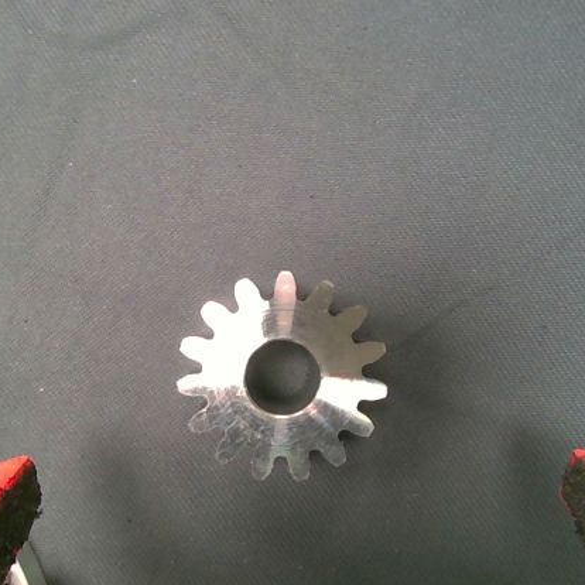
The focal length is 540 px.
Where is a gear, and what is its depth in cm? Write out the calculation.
Location: (263, 434)
Edges: (281, 273), (281, 455)
Apparent size = 455 − 273 = 182 px
Real size ≈ 3.9 cm
Distance from the camera = focal length × real size ÷ apparent size = 540 × 3.9 ÷ 182 = 11.6 cm
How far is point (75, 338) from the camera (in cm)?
13.0
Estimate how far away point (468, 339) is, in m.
0.129
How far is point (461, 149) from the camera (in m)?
0.127
